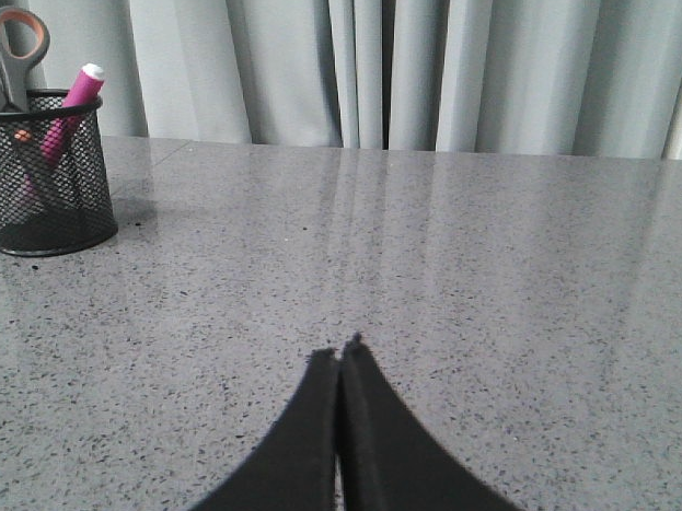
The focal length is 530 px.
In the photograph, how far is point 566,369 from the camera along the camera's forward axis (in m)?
0.264

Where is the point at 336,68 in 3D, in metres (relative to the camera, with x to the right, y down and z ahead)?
(-0.005, -0.223, 0.635)

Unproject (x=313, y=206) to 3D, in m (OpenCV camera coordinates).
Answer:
(-0.024, -0.043, 0.467)

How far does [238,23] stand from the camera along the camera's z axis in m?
0.637

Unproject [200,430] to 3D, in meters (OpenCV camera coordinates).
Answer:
(-0.058, 0.072, 0.225)

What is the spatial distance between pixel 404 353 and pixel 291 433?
0.198 m

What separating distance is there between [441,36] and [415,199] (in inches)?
9.83

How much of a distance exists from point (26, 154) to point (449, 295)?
0.276 metres

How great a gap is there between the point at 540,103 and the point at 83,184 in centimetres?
50.2

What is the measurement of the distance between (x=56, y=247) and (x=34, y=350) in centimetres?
11.4

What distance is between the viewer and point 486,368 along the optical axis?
26.4 cm

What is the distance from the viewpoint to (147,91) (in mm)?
660

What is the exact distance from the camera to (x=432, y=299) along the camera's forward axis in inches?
12.70

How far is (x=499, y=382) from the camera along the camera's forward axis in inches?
10.04

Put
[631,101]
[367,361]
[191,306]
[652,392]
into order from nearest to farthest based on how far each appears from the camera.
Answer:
1. [367,361]
2. [652,392]
3. [191,306]
4. [631,101]

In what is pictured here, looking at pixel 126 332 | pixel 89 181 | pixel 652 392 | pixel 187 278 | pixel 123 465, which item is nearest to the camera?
pixel 123 465

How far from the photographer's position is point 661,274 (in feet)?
1.175

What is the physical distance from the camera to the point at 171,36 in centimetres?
61.7

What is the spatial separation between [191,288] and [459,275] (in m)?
0.171

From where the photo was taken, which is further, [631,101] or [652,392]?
[631,101]

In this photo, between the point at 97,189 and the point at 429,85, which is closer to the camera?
the point at 97,189

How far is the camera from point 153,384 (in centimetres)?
24.9

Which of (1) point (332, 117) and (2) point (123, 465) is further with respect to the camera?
(1) point (332, 117)
